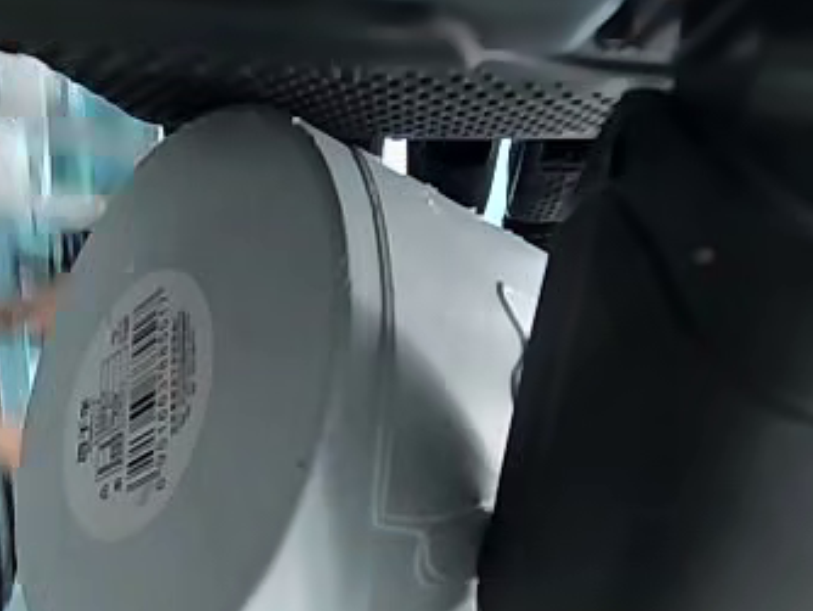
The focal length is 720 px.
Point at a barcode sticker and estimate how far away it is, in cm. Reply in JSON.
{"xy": [142, 385], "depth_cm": 8.7}
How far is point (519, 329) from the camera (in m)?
0.083
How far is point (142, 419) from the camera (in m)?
0.085
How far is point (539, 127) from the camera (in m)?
0.087
